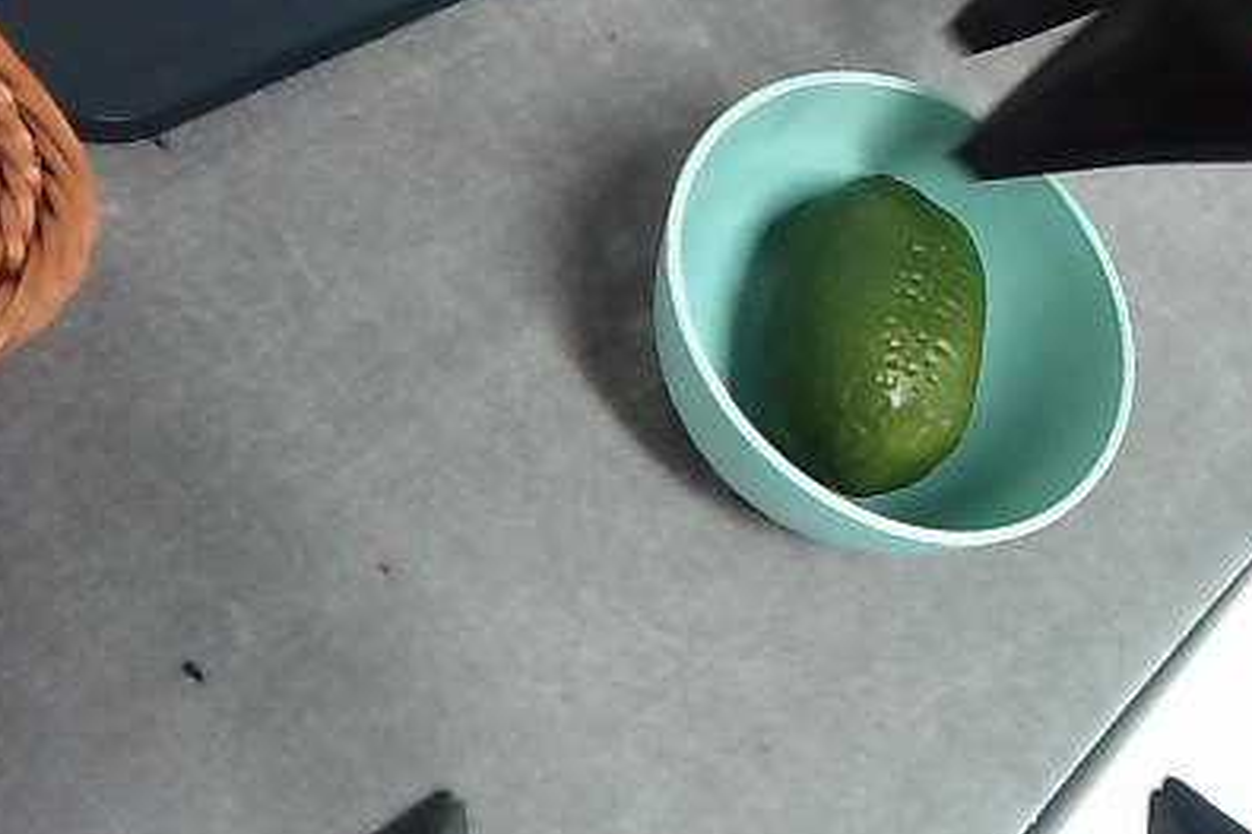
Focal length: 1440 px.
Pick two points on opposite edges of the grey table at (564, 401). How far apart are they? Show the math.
Real size ~ 25.9 cm
Edges: (218, 115), (1045, 797)
Size in pixels = sqrt((1045 - 218)**2 + (797 - 115)**2) = 1072 px
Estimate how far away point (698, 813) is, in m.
0.327
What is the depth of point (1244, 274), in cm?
46.3
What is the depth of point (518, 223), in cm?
36.1
